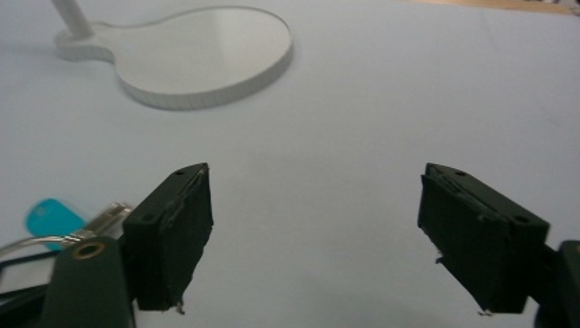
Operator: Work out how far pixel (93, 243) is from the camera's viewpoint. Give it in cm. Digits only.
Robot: 7
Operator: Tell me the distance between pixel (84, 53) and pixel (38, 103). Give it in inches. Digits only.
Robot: 3
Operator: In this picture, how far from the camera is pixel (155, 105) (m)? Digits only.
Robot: 0.25
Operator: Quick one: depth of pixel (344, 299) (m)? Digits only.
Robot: 0.14
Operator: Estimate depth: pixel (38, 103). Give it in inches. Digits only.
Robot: 10
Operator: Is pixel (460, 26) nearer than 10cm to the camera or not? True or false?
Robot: False
